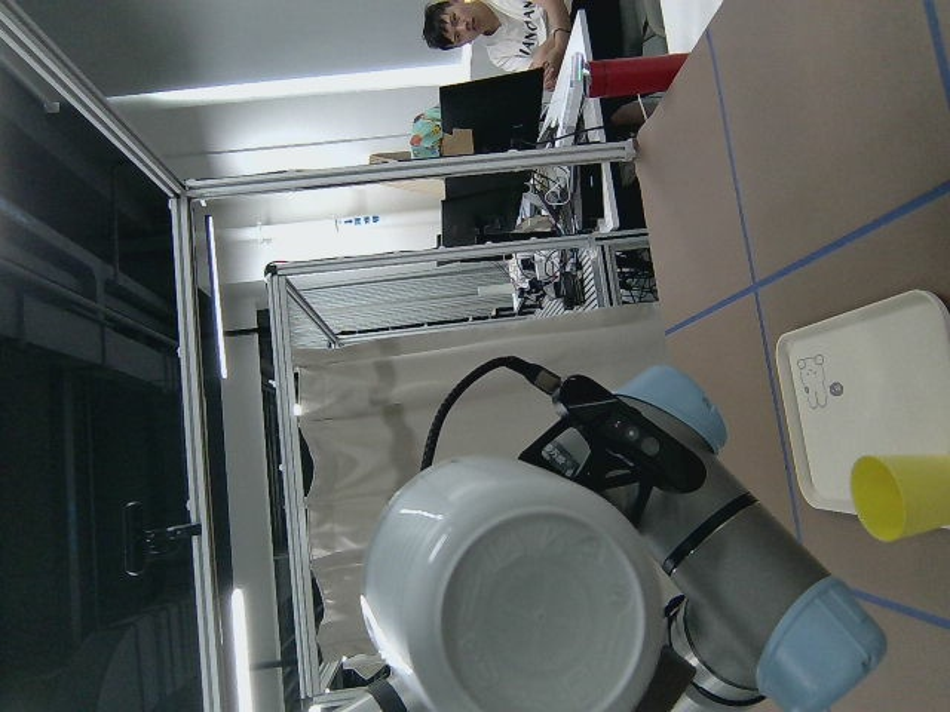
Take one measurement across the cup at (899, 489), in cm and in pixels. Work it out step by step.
Actual span ≈ 6.9 cm
Edges: (899, 456), (901, 538)
Apparent span = sqrt((901 - 899)^2 + (538 - 456)^2) = 82 px
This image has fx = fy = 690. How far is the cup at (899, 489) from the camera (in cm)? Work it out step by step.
Distance from the camera = focal length * actual span / apparent span = 690 * 6.9 / 82 = 58.1 cm
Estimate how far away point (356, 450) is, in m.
1.89
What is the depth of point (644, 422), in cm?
38.1
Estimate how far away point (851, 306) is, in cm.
75.7
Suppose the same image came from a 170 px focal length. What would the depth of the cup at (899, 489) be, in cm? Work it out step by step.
Distance from the camera = focal length * actual span / apparent span = 170 * 6.9 / 82 = 14.3 cm
